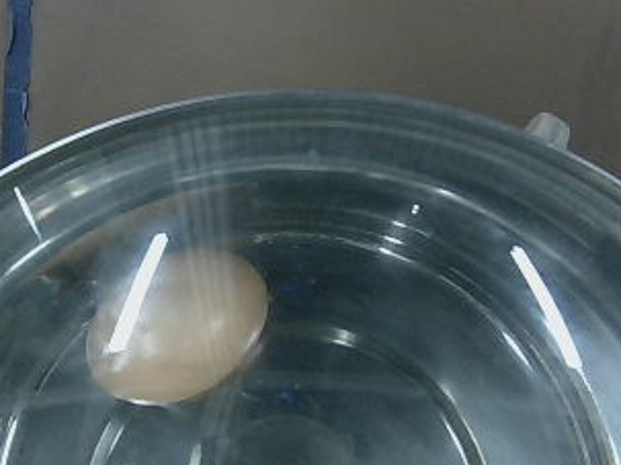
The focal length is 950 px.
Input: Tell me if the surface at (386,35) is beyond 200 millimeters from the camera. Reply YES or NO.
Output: YES
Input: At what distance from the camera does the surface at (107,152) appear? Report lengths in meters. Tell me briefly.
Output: Along the camera's viewing axis, the surface at (107,152) is 0.217 meters out.
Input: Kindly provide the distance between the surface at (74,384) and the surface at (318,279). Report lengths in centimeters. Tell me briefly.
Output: Between the surface at (74,384) and the surface at (318,279), the distance is 8.0 centimeters.
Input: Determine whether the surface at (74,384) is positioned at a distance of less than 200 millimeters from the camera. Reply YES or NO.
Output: NO
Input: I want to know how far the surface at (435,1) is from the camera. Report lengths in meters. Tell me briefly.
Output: Looking through the camera, the surface at (435,1) is about 0.362 meters away.
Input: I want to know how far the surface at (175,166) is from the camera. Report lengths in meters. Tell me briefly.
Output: The camera is separated from the surface at (175,166) by 0.225 meters.
